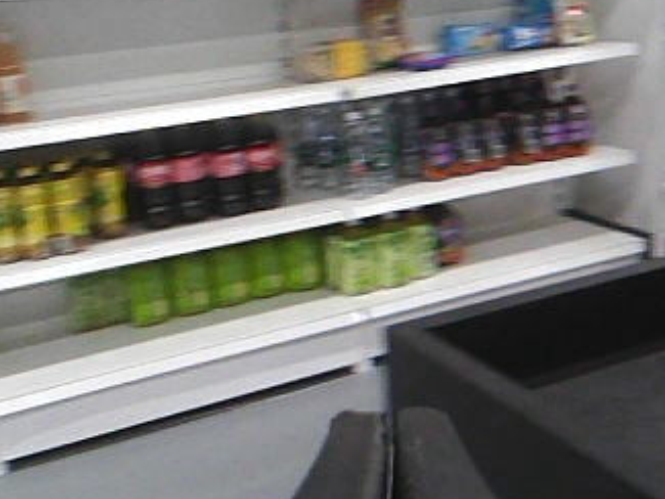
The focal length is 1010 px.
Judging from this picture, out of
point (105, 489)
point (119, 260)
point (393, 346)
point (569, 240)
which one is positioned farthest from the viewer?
point (569, 240)

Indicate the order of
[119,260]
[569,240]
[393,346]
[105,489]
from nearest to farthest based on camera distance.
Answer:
1. [393,346]
2. [105,489]
3. [119,260]
4. [569,240]

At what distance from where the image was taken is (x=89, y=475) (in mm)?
2206

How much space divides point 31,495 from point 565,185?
1895 millimetres

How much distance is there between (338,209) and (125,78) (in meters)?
0.624

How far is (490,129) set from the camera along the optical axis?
273.1 cm

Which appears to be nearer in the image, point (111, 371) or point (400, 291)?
point (111, 371)

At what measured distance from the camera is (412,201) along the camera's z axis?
2597 mm

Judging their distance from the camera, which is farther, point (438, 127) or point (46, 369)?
point (438, 127)

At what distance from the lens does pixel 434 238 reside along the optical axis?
2720 millimetres

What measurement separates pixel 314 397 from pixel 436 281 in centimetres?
50.0

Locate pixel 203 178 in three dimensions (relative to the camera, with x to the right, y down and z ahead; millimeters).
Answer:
(-314, -171, 2478)

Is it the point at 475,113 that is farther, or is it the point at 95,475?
the point at 475,113

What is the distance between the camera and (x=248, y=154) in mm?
2504

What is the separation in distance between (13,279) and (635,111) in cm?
177.4

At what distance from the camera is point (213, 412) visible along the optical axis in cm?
244.5

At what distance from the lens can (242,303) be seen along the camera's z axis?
105.50 inches

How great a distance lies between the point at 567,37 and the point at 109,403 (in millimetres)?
1609

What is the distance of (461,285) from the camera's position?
105.70 inches

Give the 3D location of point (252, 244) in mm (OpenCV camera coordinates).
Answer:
(-209, -12, 2645)

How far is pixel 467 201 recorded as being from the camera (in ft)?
10.063

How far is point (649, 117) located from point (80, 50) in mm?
1567

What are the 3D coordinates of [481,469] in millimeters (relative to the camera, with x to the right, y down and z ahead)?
(104, 154, 703)
